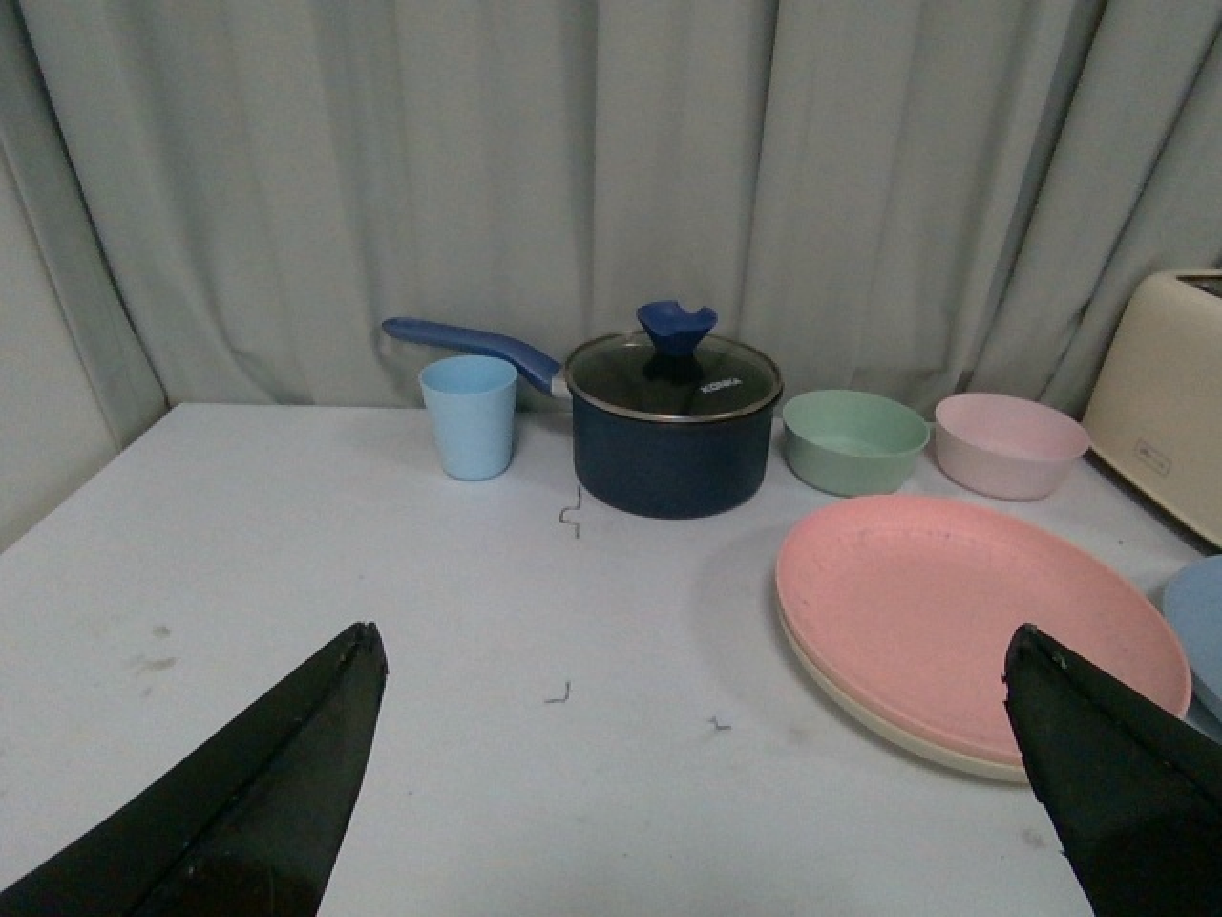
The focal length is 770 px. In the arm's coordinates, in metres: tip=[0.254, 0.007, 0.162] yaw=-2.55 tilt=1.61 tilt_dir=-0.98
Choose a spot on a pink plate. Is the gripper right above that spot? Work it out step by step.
Pink plate: at (905, 591)
Going straight down, the gripper lands: below the image
Gap right in the image ≈ 0.196 m
Gap up in the image ≈ 0.322 m
Image right, in the arm's axes = (cos(yaw), sin(yaw)) = (cos(-2.55), sin(-2.55)) = (-0.830, -0.558)
Image up, in the arm's axes = (-sin(yaw), cos(yaw)) = (0.558, -0.830)
Move = gap right · image right + gap up · image up = 0.196 · (-0.830, -0.558) + 0.322 · (0.558, -0.830) = (0.017, -0.377) m
Target = tip + move = (0.254, 0.007) + (0.017, -0.377) = (0.271, -0.370) m
Length of the move = √(0.017² + (-0.377)²) = 0.377 m
Lined up (within 0.02 m)? 0.377 ≥ 0.02, so no
